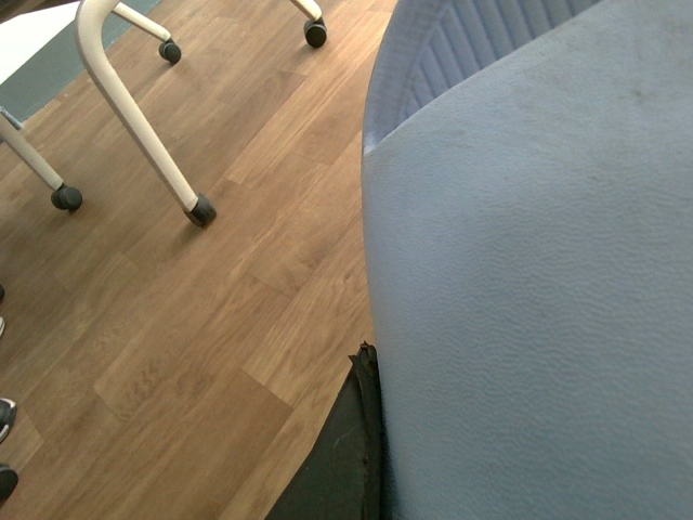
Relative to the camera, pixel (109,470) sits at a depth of 62 cm.
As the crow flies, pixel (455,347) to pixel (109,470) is 71 cm.
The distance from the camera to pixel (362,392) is 7 cm.
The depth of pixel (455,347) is 7 cm.
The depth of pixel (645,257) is 7 cm.
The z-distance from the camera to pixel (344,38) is 102 cm.
